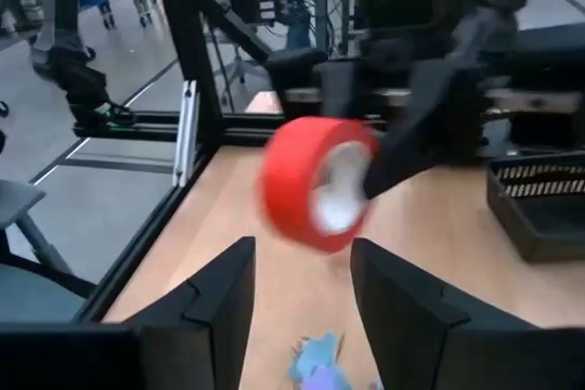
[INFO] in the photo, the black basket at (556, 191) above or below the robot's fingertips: Above
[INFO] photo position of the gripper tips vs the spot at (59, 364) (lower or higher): Higher
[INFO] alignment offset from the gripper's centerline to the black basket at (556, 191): Right: 307 millimeters and down: 79 millimeters
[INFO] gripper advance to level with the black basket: 275 millimeters
